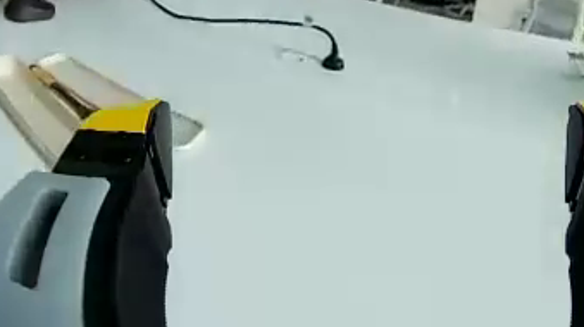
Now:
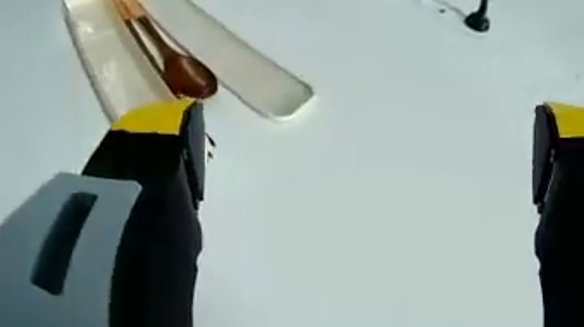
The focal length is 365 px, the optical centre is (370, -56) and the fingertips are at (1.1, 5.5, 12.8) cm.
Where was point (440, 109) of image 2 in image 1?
[315, 130]
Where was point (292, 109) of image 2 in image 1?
[187, 141]
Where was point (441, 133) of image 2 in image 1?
[320, 147]
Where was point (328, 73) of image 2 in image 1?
[215, 114]
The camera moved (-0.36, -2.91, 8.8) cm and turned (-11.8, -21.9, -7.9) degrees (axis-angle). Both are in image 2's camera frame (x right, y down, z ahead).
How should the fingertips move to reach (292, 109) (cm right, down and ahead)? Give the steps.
Same point in image 1: (187, 141)
Lens distortion: too large to triangulate
Depth ≈ 27.3 cm
Right of the camera ≈ -6.5 cm
Down from the camera ≈ 13.6 cm
Offset = (right, down, depth) - fingertips = (-6.5, 13.6, 27.3) - (1.1, 5.5, 12.8) = (-7.6, 8.1, 14.5) cm
Would closing now pinch that exact spot? no
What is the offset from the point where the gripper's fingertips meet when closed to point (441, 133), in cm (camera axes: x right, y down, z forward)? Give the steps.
Same point in image 1: (320, 147)
Lens distortion: significant, but it mostly cancels in the depth
Corrected for the turn = (320, 147) rotated by (11.8, 21.9, 7.9) degrees = (439, 60)
Disparity in y = 60 - 133 = -73 px
Pixels from centre = 60 - (-56) = 116 px
Depth = (focal length * move down - pixels from centre * move ahead) / disparity = (365 * (-2.91) - 116 * 8.8) / (-73) = (-1062.15 - 1020.8) / (-73) = -2082.95 / (-73) = 28.5 cm
Right of the camera ≈ 6.2 cm
Down from the camera ≈ 16.7 cm
Offset = (right, down, depth) - fingertips = (6.2, 16.7, 28.5) - (1.1, 5.5, 12.8) = (5.1, 11.2, 15.7) cm
Would closing now pinch that exact spot? no
